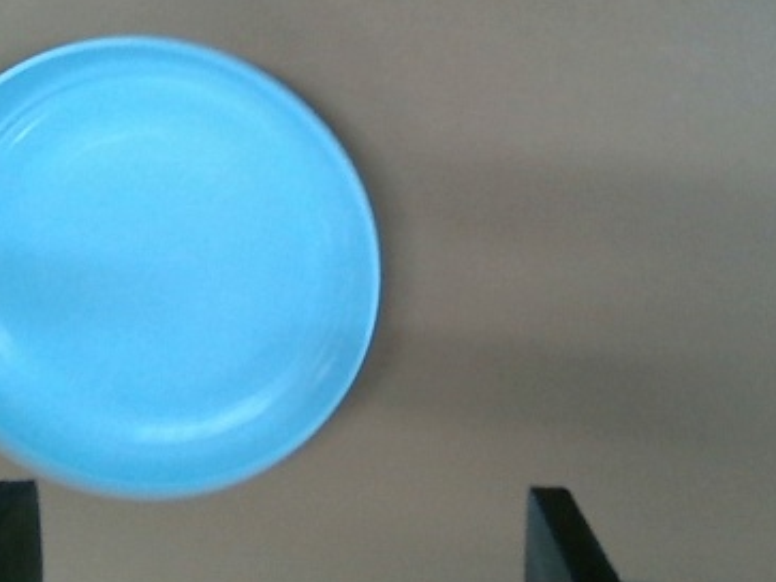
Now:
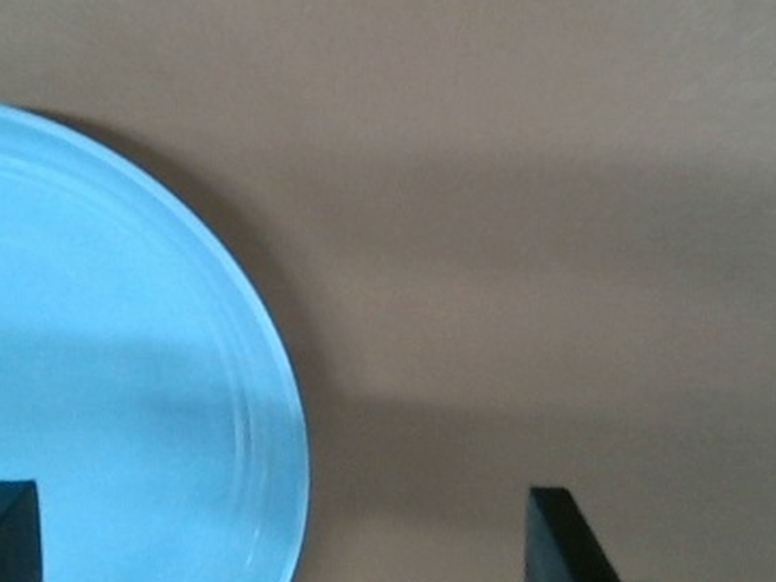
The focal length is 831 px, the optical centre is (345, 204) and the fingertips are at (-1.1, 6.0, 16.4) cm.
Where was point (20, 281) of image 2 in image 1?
[196, 167]
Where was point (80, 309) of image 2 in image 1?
[235, 189]
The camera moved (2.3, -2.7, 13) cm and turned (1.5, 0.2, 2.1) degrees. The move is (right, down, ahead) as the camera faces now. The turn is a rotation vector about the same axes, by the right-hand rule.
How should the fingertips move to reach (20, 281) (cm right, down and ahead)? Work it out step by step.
Match in image 1: (196, 167)
Lens distortion: small
Without the rotation = (196, 167) rotated by (-1.5, -0.2, -2.1) degrees = (192, 194)
Shift in x = 192 - 20 = 172 px
Pixels from centre = 192 - 345 = -153 px
Depth = (focal length × move right - pixels from centre × move ahead) / shift = (831 × 2.3 - (-153) × 13) / 172 = (1911.3 - (-1989)) / 172 = 3900.3 / 172 = 22.7 cm
Right of the camera = (x - centre x) × depth / focal length = (20 - 345) × 22.7 / 831 = -8.9 cm
Down from the camera = (y - centre y) × depth / focal length = (281 - 204) × 22.7 / 831 = 2.1 cm
Offset = (right, down, depth) - fingertips = (-8.9, 2.1, 22.7) - (-1.1, 6.0, 16.4) = (-7.8, -3.9, 6.3) cm
Is that point where the fingertips would close? no
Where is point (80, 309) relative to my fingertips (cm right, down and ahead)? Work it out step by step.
Match in image 1: (235, 189)
Lens distortion: small
Without the rotation = (235, 189) rotated by (-1.5, -0.2, -2.1) degrees = (232, 215)
Shift in x = 232 - 80 = 152 px
Pixels from centre = 232 - 345 = -113 px
Depth = (focal length × move right - pixels from centre × move ahead) / shift = (831 × 2.3 - (-113) × 13) / 152 = (1911.3 - (-1469)) / 152 = 3380.3 / 152 = 22.2 cm
Right of the camera = (x - centre x) × depth / focal length = (80 - 345) × 22.2 / 831 = -7.1 cm
Down from the camera = (y - centre y) × depth / focal length = (309 - 204) × 22.2 / 831 = 2.8 cm
Offset = (right, down, depth) - fingertips = (-7.1, 2.8, 22.2) - (-1.1, 6.0, 16.4) = (-6.0, -3.2, 5.8) cm
Is that point where the fingertips would close? no
